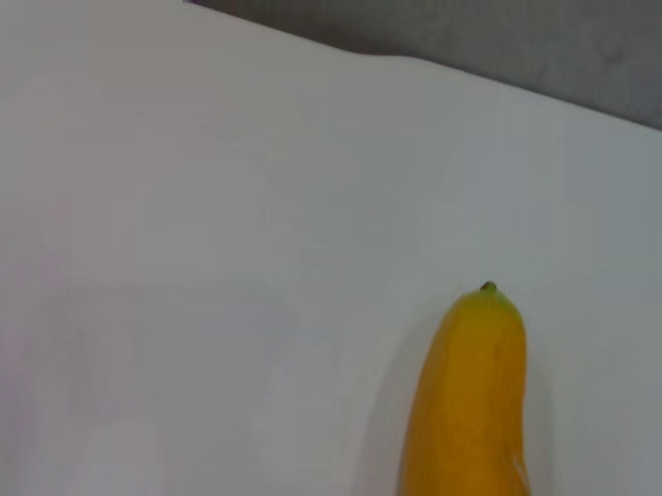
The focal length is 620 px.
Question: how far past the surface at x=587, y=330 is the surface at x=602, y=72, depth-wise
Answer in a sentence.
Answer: The depth of the surface at x=602, y=72 minus the depth of the surface at x=587, y=330 comes out to 0.113 m.

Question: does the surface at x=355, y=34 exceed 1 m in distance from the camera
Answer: no

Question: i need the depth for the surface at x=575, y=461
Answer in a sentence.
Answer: In camera coordinates, the surface at x=575, y=461 has a depth of 0.311 m.

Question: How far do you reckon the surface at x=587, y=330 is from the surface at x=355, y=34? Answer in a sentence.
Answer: distance from the surface at x=587, y=330 to the surface at x=355, y=34 is roughly 0.303 m

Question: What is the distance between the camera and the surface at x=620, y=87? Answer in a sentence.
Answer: The surface at x=620, y=87 has a depth from the camera of 0.473 m.

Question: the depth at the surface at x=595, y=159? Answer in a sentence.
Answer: The camera sees the surface at x=595, y=159 at a depth of 0.453 m.

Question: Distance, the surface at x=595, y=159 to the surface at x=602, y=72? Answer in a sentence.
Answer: The estimated distance from the surface at x=602, y=72 to the surface at x=595, y=159 is 0.070 m.

